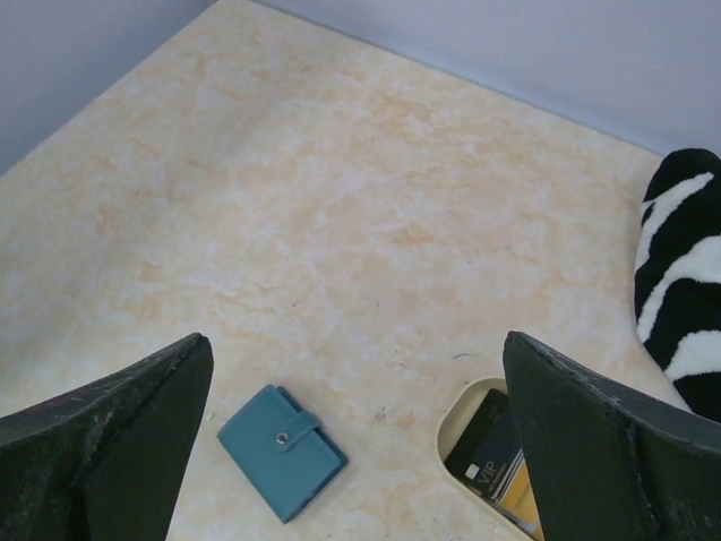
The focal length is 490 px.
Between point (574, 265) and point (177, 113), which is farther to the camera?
point (177, 113)

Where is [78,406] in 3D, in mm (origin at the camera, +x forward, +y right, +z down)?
(87, -50, 24)

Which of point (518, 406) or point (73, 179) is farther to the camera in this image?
point (73, 179)

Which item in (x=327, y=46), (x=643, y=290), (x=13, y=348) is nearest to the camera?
(x=643, y=290)

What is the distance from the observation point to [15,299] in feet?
1.967

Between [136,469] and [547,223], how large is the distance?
0.522 m

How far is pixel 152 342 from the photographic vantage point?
543 millimetres

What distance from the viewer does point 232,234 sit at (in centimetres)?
59.9

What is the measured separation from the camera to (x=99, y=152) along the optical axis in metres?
0.705

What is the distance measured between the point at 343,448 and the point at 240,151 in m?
0.415

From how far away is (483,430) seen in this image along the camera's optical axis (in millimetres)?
421

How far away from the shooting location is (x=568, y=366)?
11.1 cm

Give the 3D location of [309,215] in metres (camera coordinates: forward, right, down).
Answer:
(0.596, -0.061, -0.066)

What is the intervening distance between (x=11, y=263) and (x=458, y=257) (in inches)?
22.10

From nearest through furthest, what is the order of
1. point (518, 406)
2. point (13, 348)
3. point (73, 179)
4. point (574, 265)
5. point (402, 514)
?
point (518, 406) < point (402, 514) < point (574, 265) < point (13, 348) < point (73, 179)

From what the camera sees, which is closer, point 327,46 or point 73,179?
point 73,179

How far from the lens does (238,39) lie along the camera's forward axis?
79.0 cm

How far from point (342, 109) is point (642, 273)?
429 millimetres

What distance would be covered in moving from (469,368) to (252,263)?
0.272 metres

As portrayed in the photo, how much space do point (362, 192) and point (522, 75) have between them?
257mm

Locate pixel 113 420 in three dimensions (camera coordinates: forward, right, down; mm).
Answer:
(90, -45, 28)

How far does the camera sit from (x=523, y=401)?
0.429ft

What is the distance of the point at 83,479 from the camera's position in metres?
0.081
